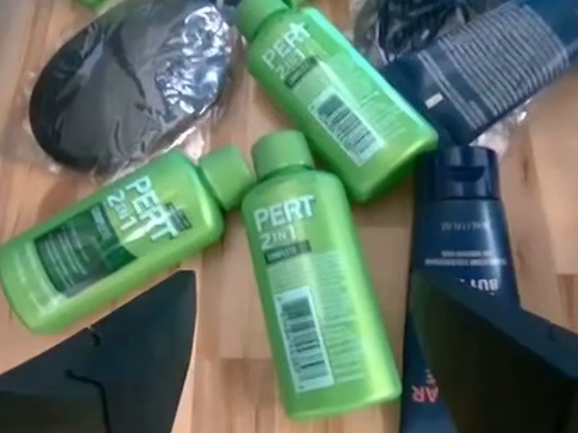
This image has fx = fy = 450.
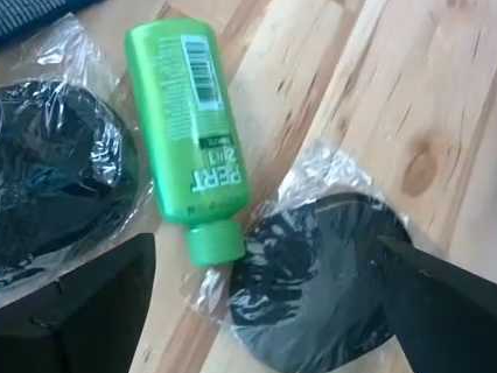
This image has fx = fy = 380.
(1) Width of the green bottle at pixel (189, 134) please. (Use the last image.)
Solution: Around 3.6 cm
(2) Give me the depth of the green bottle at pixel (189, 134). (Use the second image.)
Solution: Around 14.3 cm
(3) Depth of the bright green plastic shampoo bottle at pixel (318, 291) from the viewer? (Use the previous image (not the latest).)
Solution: Around 14.7 cm
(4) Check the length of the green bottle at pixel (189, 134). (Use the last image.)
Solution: Around 9.8 cm
